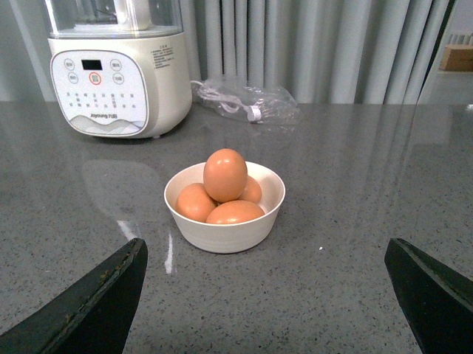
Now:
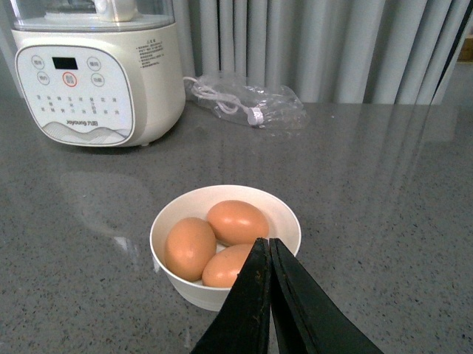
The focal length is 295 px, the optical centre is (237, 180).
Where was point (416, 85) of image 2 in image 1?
[402, 86]
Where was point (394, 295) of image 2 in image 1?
[361, 243]
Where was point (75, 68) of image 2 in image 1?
[100, 68]
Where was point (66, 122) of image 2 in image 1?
[90, 115]
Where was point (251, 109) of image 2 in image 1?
[250, 107]
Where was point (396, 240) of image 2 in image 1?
[368, 206]
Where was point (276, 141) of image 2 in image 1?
[272, 133]
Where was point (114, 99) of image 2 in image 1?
[131, 95]
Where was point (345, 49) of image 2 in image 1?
[336, 54]
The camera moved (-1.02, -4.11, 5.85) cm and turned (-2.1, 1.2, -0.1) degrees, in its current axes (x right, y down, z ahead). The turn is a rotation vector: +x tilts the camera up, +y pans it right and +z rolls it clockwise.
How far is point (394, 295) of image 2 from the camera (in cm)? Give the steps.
Same point in image 1: (361, 243)
Lens distortion: small
Corrected for the turn = (361, 243) rotated by (2.1, -1.2, 0.1) degrees = (353, 232)
Shift in y = 232 − 295 = -63 px
Pixels from centre = 232 − 180 = 52 px
Depth = (focal length × move down − pixels from centre × move ahead) ÷ shift = (295 × (-4.11) − 52 × 5.85) ÷ (-63) = (-1212.45 − 304.2) ÷ (-63) = -1516.65 ÷ (-63) = 24.1 cm
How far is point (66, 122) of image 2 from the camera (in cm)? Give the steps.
Same point in image 1: (90, 115)
Lens distortion: small
Corrected for the turn = (90, 115) rotated by (2.1, -1.2, 0.1) degrees = (81, 103)
Shift in y = 103 − 122 = -19 px
Pixels from centre = 103 − 180 = -77 px
Depth = (focal length × move down − pixels from centre × move ahead) ÷ shift = (295 × (-4.11) − (-77) × 5.85) ÷ (-19) = (-1212.45 − (-450.45)) ÷ (-19) = -762 ÷ (-19) = 40.1 cm
